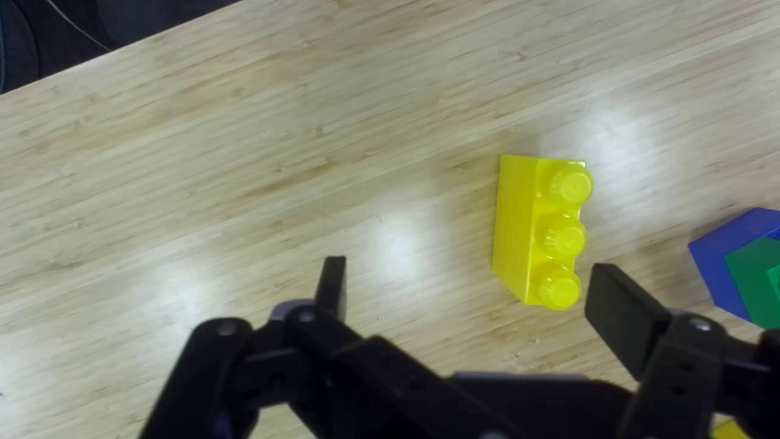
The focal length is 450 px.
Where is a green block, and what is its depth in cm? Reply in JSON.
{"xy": [751, 261], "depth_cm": 31.2}
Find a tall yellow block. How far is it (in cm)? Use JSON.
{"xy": [545, 185], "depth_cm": 27.5}
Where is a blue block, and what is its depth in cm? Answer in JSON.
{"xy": [757, 224], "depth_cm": 34.5}
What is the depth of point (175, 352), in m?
0.377
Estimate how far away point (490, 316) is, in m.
0.378
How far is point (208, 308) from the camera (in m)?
0.370
